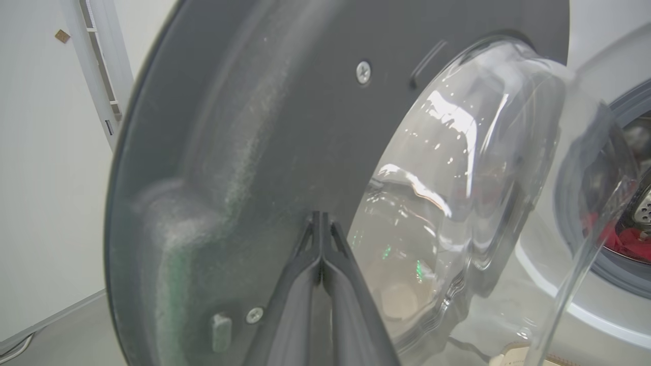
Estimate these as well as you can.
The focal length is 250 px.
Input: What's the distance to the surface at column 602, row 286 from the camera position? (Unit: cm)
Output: about 33.7 centimeters
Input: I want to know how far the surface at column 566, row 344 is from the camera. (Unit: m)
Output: about 0.374 meters
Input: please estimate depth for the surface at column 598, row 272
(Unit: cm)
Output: about 33.4 centimeters
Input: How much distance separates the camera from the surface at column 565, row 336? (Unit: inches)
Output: about 14.7 inches
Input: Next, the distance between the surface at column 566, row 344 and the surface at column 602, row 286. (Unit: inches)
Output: about 4.6 inches
